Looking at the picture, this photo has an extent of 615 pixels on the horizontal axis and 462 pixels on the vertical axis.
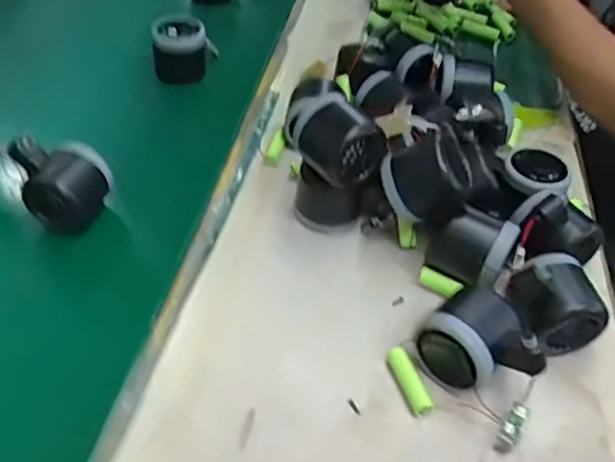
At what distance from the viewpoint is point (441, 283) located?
50.4 cm

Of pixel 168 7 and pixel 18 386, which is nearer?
pixel 18 386

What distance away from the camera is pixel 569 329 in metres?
0.446

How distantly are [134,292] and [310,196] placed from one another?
173 mm

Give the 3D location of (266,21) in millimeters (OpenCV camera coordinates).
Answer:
(-60, -310, 933)

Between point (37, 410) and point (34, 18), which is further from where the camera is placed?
point (34, 18)

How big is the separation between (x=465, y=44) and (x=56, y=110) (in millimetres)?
730

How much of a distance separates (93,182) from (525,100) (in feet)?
1.755

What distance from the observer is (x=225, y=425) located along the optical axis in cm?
41.3

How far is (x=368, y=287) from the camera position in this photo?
0.517 m

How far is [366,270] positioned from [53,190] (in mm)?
266

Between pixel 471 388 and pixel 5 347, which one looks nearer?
pixel 471 388

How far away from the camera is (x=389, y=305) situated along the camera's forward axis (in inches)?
19.74

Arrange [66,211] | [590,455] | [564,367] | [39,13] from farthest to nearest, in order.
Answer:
[39,13]
[66,211]
[564,367]
[590,455]

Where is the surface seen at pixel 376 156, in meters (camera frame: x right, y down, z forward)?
(0.055, -0.059, 0.501)

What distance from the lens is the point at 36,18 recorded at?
43.17 inches

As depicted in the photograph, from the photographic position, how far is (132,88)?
104.1cm

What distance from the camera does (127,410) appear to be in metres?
0.410

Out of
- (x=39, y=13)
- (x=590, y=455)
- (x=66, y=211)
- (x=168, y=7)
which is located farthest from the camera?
(x=39, y=13)

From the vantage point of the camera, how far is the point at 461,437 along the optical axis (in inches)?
16.55

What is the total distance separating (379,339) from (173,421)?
15.9 cm

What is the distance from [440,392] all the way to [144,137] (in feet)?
2.496

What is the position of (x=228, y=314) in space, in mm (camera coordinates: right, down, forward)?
(-61, 65, 487)
